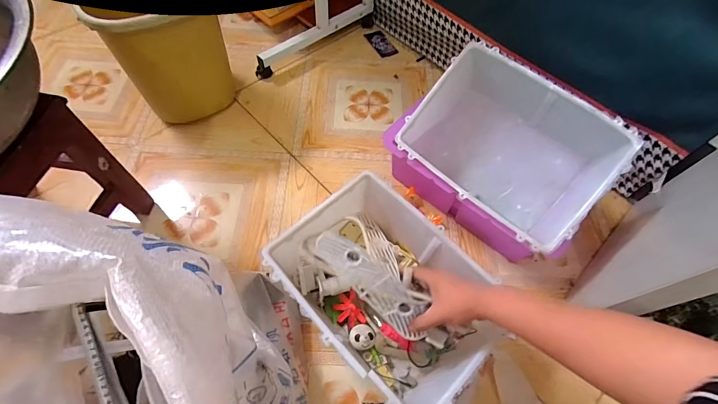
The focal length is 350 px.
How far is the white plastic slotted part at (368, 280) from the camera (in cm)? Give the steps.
Edge pixels: (317, 236), (425, 335)
Physical span ≈ 21.8 cm
Apparent span = √((425 - 317)² + (335 - 236)²) = 147 px
Distance = focal length · physical span / apparent span = 350 · 21.8 / 147 = 51.9 cm
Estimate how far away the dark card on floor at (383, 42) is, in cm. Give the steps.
Edge pixels: (371, 32), (391, 56)
Physical span ≈ 9.1 cm
Apparent span = √((391 - 371)² + (56 - 32)²) = 31 px
Distance = focal length · physical span / apparent span = 350 · 9.1 / 31 = 102.7 cm
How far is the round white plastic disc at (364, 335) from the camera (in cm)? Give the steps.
Edge pixels: (348, 337), (376, 337)
Physical span ≈ 4.8 cm
Apparent span = 376 - 348 = 28 px
Distance = focal length · physical span / apparent span = 350 · 4.8 / 28 = 60.0 cm
